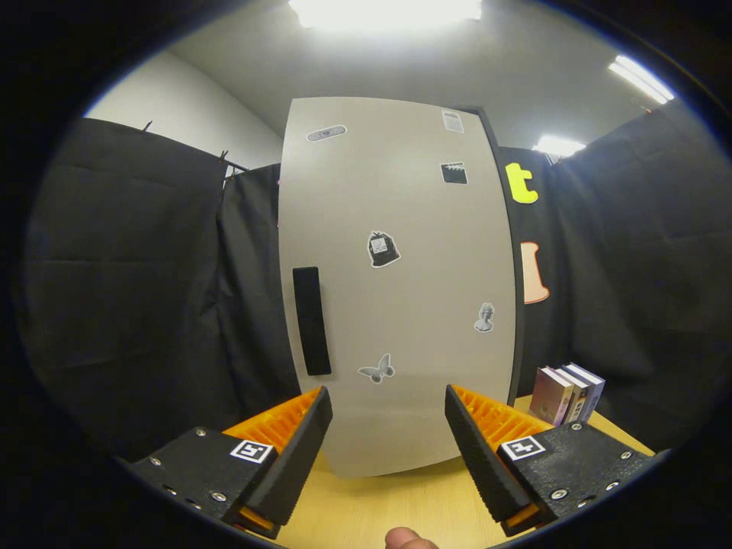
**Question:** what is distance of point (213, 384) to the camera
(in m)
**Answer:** Around 0.79 m

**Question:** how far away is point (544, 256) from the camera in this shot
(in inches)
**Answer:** Around 36 in

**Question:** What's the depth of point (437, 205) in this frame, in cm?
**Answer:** Around 32 cm

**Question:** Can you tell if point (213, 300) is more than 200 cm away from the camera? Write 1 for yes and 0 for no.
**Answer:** 0

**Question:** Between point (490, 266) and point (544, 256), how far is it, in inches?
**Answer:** Around 34 in

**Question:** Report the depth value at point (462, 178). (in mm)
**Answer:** Around 326 mm

